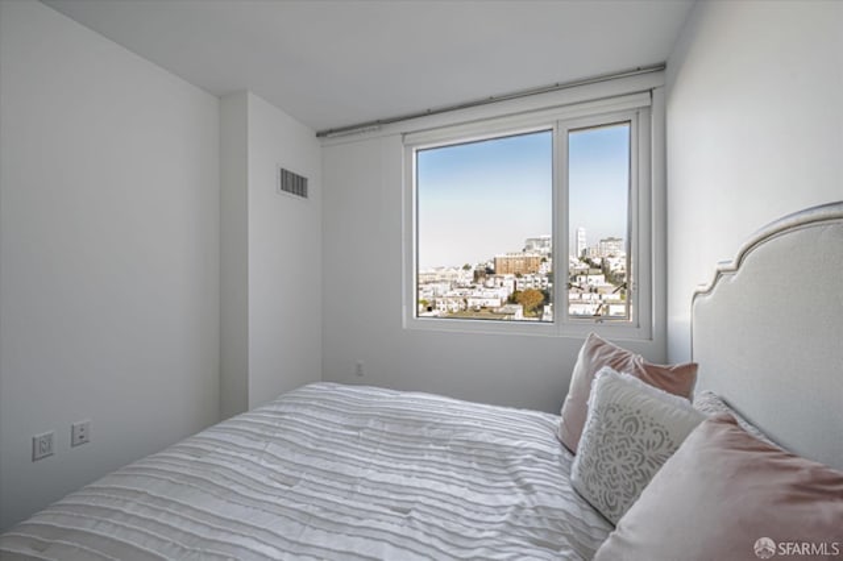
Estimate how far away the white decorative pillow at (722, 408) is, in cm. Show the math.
Opposite edges: (696, 394), (779, 446)
Real span ≈ 31.4 cm
Span in pixels = sqrt((779 - 696)^2 + (446 - 394)^2) = 98 px
Focal length ≈ 350 px
Depth = focal length * real span / span in pixels = 350 * 31.4 / 98 = 112.1 cm
